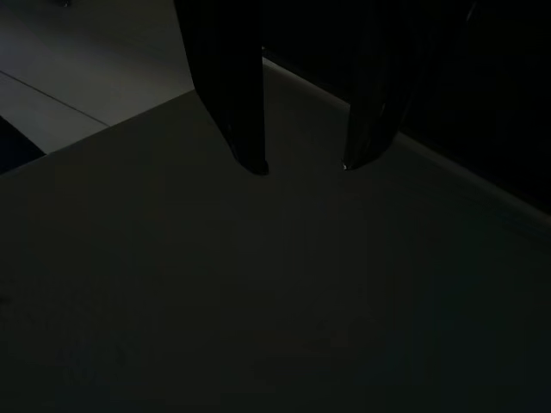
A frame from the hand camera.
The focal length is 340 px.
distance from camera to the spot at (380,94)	7.6 centimetres
